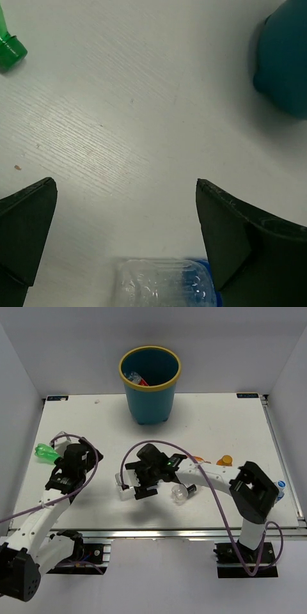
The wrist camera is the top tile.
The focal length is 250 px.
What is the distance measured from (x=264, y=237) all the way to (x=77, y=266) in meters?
0.246

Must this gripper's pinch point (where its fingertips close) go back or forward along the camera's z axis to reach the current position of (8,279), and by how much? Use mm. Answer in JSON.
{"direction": "back", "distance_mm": 58}

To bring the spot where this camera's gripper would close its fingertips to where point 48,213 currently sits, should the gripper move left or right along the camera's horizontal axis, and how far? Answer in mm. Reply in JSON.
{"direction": "left", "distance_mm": 41}

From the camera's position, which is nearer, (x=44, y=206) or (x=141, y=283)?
(x=44, y=206)

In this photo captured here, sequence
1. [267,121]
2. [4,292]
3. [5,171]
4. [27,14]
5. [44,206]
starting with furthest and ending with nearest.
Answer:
[267,121] → [27,14] → [5,171] → [44,206] → [4,292]

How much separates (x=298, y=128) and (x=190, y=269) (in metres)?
0.316

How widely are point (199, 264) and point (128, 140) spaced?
193 mm

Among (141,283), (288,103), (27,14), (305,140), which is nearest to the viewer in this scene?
(27,14)

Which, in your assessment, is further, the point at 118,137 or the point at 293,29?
the point at 293,29

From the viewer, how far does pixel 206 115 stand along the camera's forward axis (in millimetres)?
366

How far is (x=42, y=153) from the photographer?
257 millimetres

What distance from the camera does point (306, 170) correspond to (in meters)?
0.469

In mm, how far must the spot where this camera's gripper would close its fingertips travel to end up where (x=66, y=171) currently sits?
143

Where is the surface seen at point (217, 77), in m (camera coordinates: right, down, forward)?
(0.095, -0.114, 0.382)

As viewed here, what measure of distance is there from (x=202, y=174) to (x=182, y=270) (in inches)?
5.11

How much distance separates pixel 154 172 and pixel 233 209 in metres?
0.224

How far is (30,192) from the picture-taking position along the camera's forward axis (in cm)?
11.2

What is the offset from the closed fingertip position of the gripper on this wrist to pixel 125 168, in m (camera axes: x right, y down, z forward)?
(-0.017, 0.000, 0.152)

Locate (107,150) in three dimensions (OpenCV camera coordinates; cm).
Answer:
(-5.4, -0.3, 29.2)

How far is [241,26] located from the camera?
0.414m

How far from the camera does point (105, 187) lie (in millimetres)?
287

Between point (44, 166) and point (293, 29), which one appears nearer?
point (44, 166)

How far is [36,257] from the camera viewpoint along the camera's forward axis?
4.56 inches

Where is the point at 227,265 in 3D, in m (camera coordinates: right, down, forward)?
(0.029, 0.044, 0.100)

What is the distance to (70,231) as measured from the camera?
0.265m

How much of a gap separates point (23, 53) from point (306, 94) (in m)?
0.357

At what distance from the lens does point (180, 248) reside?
0.330 meters
